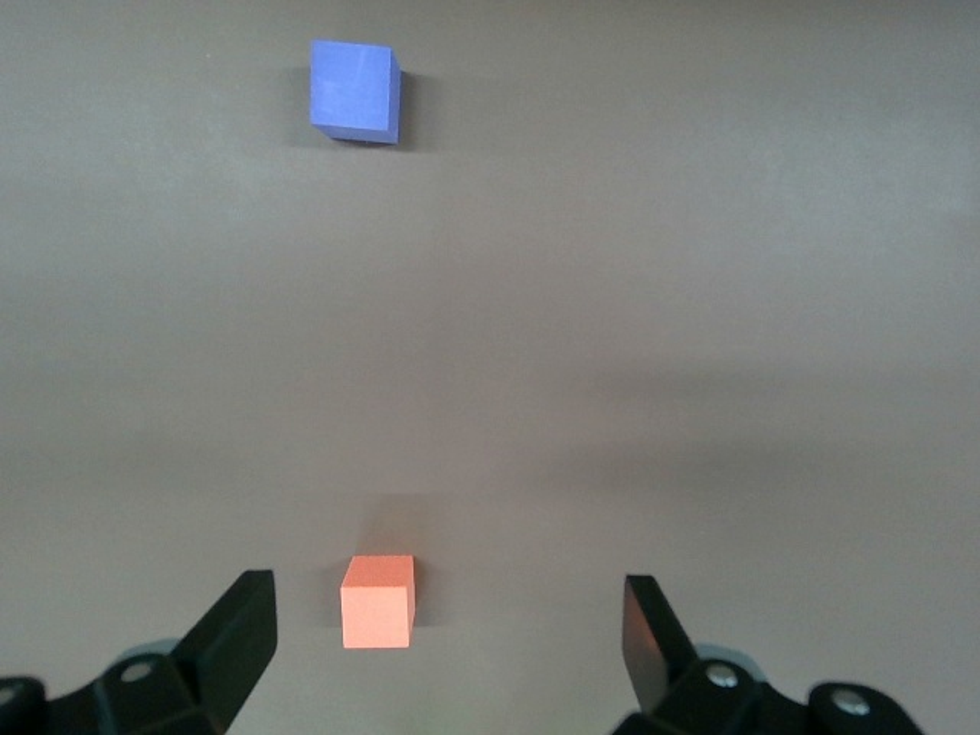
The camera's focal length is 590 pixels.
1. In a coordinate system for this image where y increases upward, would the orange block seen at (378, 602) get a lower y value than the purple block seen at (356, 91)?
Yes.
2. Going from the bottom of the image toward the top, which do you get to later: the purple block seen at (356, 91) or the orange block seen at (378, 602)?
The purple block.
